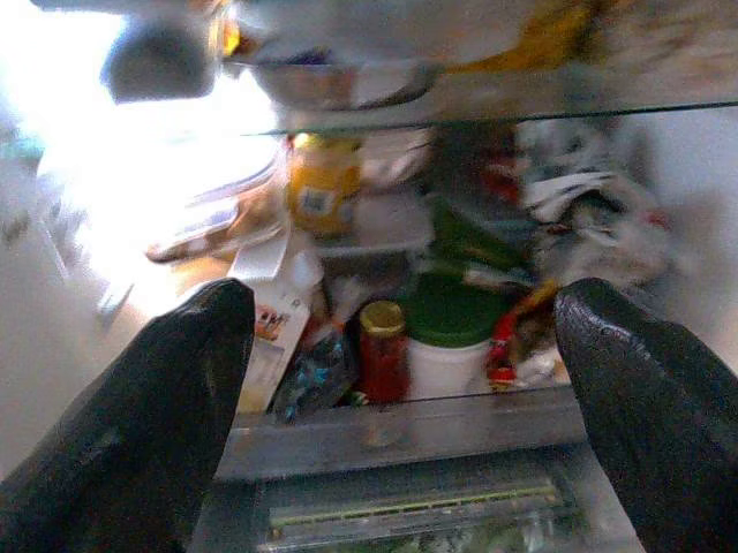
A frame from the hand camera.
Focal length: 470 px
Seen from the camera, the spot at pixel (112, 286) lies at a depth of 14.8 in.
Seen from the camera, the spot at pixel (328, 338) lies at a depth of 16.2 in.
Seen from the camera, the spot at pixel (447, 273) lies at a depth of 16.2 in.
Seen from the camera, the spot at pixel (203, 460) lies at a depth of 3.0 in.
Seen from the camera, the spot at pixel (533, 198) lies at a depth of 16.3 in.
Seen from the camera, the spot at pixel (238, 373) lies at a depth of 3.6 in.
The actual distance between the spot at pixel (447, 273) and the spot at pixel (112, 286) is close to 11.0 in.
